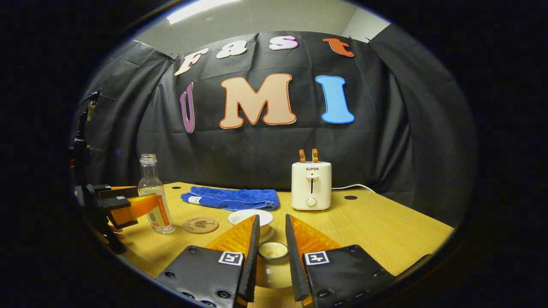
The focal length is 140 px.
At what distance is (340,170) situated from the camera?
1.886ft

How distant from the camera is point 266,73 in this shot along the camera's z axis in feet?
1.945

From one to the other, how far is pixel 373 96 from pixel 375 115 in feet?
0.424

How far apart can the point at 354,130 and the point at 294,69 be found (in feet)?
1.548

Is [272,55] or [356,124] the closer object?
[356,124]

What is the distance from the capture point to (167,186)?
0.613 metres

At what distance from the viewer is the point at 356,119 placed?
539 millimetres

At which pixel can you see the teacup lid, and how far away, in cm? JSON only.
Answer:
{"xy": [272, 252], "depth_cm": 8.9}

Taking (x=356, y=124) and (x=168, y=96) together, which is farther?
(x=168, y=96)

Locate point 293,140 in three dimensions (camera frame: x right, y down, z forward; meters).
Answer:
(0.085, -0.089, 0.603)

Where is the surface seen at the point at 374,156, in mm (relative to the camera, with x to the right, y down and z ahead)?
(486, -4, 529)

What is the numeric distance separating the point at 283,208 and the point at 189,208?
32.5 cm

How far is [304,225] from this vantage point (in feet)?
0.367

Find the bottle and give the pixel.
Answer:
(150, 179)

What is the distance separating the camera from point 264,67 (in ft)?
1.952

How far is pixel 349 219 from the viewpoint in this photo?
0.292 metres

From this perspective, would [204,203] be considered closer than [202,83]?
Yes

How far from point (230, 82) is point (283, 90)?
0.282 metres

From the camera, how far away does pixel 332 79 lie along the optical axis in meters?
0.554
